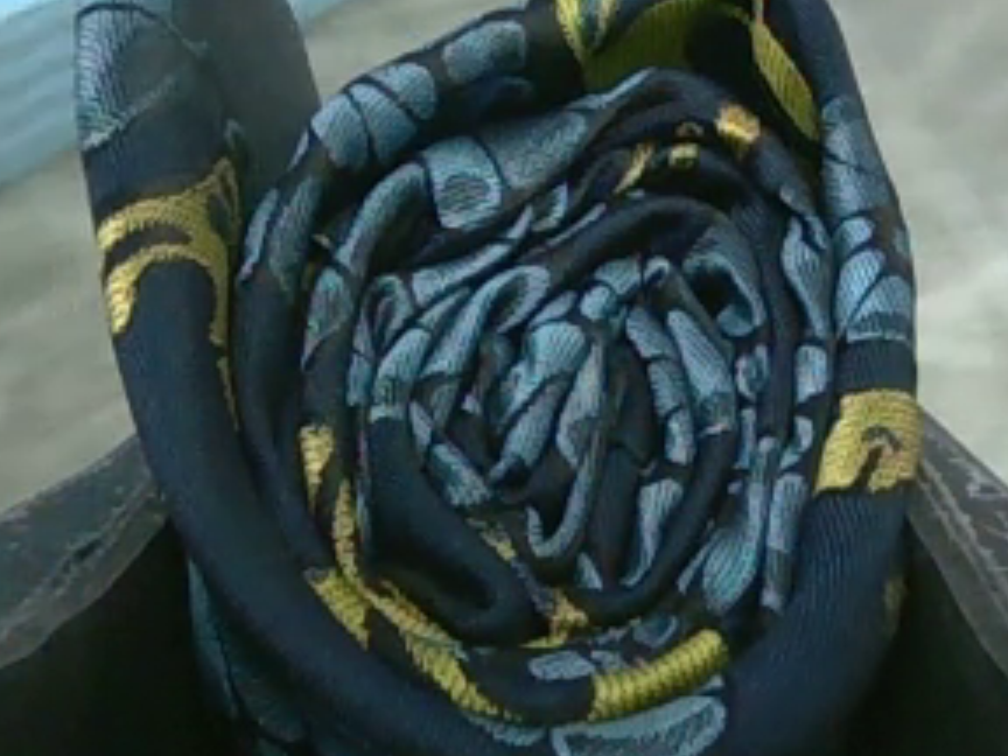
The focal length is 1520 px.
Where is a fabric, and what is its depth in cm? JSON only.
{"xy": [516, 365], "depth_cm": 12.1}
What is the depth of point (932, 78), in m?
0.541
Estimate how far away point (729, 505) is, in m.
0.111
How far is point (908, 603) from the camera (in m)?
0.105
